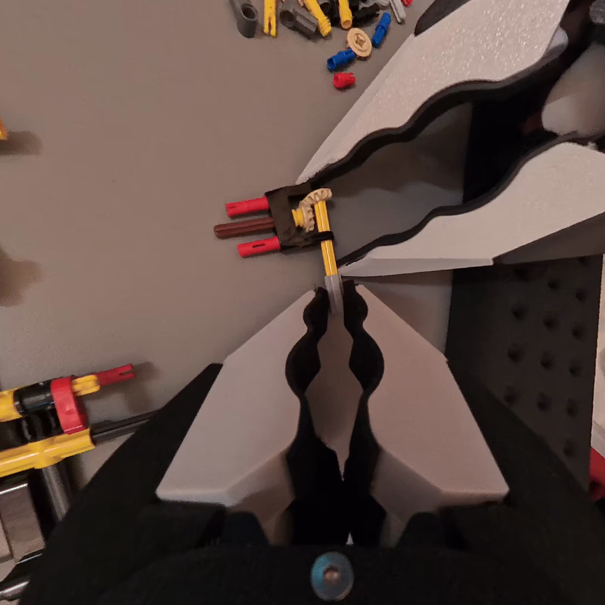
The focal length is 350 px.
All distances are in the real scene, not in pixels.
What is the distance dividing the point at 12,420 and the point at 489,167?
0.221 metres

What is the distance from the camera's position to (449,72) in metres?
0.113

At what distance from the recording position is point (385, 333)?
0.342 feet

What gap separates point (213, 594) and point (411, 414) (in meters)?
0.050

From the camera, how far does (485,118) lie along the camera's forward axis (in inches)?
7.49

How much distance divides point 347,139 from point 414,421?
0.103 meters

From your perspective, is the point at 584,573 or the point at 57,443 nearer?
the point at 584,573

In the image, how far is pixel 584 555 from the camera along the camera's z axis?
4.8 cm

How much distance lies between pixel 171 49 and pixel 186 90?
0.60 inches

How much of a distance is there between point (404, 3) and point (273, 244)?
153mm

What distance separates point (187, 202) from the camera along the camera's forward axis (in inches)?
5.59

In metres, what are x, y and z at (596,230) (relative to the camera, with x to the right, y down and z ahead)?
(0.092, -0.022, 0.102)

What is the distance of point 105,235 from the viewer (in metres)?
0.131

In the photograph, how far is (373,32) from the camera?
0.183 meters

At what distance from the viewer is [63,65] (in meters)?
0.135

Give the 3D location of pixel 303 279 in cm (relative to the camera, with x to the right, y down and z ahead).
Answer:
(0.2, -0.9, 15.3)

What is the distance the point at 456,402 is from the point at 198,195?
11.8 cm

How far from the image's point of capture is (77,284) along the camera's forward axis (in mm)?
126

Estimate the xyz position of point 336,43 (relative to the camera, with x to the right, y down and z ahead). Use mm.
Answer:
(18, -119, 174)
